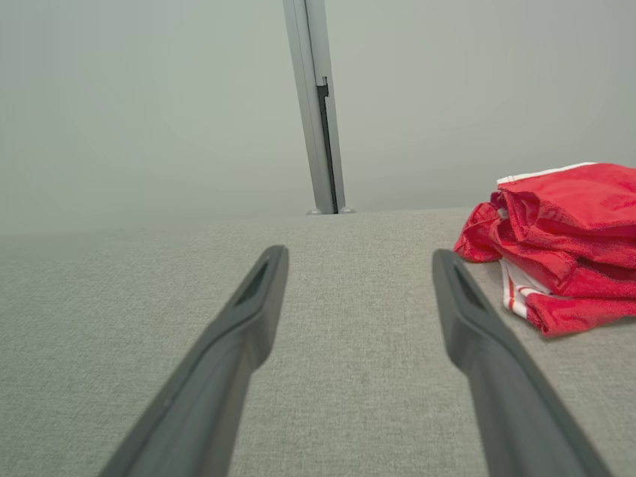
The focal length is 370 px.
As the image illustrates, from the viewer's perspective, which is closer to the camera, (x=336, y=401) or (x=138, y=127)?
(x=336, y=401)

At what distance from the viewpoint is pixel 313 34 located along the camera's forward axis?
25.47 inches

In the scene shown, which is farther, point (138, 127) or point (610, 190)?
point (138, 127)

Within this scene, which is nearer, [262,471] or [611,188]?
[262,471]

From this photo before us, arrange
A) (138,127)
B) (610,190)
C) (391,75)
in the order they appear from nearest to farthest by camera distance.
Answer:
(610,190)
(391,75)
(138,127)

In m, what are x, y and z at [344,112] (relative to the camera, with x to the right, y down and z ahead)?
(0.052, -0.242, 0.700)

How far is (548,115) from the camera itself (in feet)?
2.03

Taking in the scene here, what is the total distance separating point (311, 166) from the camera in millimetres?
763

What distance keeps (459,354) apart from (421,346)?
181mm

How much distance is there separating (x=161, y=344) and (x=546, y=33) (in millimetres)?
702

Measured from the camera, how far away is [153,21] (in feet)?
2.25

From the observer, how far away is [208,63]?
701 mm

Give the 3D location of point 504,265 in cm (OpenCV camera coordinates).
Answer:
(16.9, 2.4, 31.7)

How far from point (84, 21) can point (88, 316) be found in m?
0.64

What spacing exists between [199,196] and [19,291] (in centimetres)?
46.7

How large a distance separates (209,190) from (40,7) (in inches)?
17.21

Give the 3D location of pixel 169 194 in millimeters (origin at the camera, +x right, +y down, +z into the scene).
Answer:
(-324, -99, 861)

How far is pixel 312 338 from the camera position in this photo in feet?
0.90

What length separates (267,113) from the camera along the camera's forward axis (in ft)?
2.38

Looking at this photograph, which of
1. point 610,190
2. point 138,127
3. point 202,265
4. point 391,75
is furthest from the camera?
point 138,127

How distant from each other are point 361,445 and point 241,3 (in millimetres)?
694

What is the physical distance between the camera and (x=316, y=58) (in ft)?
2.18

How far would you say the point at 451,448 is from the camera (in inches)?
7.51
